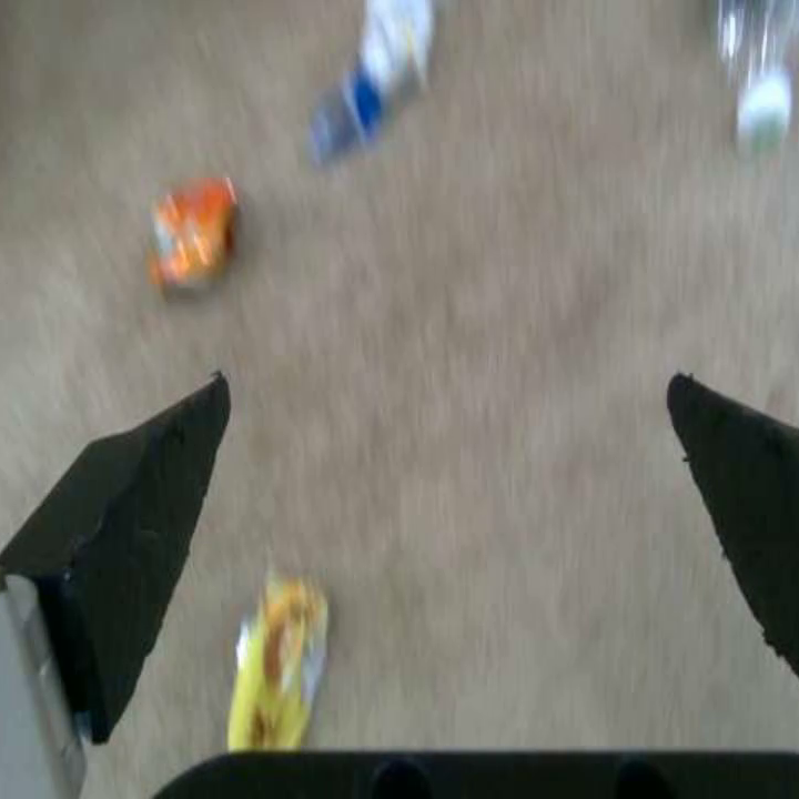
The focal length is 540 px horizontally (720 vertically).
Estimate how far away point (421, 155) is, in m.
0.443
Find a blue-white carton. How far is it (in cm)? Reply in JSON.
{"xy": [370, 93], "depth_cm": 43.9}
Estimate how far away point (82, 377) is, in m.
0.449
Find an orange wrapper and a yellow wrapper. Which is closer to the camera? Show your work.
Orange wrapper: at (194, 232), depth ≈ 41.8 cm
Yellow wrapper: at (280, 666), depth ≈ 32.0 cm
Comparison: 32.0 < 41.8
Closer to the camera: yellow wrapper
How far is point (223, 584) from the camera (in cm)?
36.3
